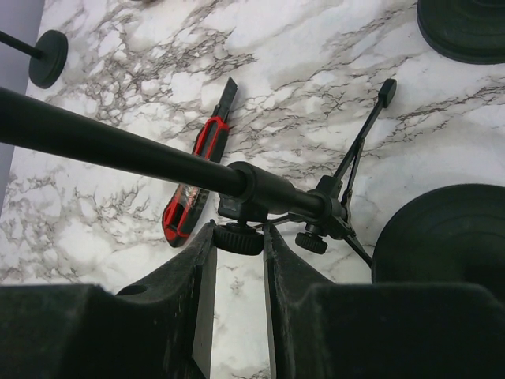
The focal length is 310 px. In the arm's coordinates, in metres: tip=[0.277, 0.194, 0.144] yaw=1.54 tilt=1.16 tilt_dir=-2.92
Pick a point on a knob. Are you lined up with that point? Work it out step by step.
Knob: pixel (238, 239)
Going straight down, the gripper lands at: (302, 240)
Error right in the picture ≈ 0.011 m (as if seen from straight overhead; perspective puts the point's pixel left of the landing spot)
Error up in the picture ≈ -0.005 m
Picture right, in the arm's axes = (cos(yaw), sin(yaw)) = (cos(1.54), sin(1.54)) = (0.031, 1.000)
Picture up, in the arm's axes = (-sin(yaw), cos(yaw)) = (-1.000, 0.031)
Move = error right · picture right + error up · picture up = 0.011 · (0.031, 1.000) + (-0.005) · (-1.000, 0.031) = (0.005, 0.011) m
Goal = tip + move = (0.277, 0.194) + (0.005, 0.011) = (0.282, 0.205) m
Length of the move = √(0.005² + 0.011²) = 0.012 m
Lined up (within 0.02 m)? 0.012 < 0.02, so yes
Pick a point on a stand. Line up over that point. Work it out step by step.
Stand: pixel (268, 193)
Going straight down, the gripper lands at: (302, 240)
Error right in the picture ≈ 0.024 m (as if seen from straight overhead; perspective puts the point's pixel left of the landing spot)
Error up in the picture ≈ 0.014 m
Picture right, in the arm's axes = (cos(yaw), sin(yaw)) = (cos(1.54), sin(1.54)) = (0.031, 1.000)
Picture up, in the arm's axes = (-sin(yaw), cos(yaw)) = (-1.000, 0.031)
Move = error right · picture right + error up · picture up = 0.024 · (0.031, 1.000) + 0.014 · (-1.000, 0.031) = (-0.013, 0.024) m
Goal = tip + move = (0.277, 0.194) + (-0.013, 0.024) = (0.264, 0.218) m
Length of the move = √((-0.013)² + 0.024²) = 0.027 m
Lined up already (within 0.02 m)? 0.027 ≥ 0.02, so no
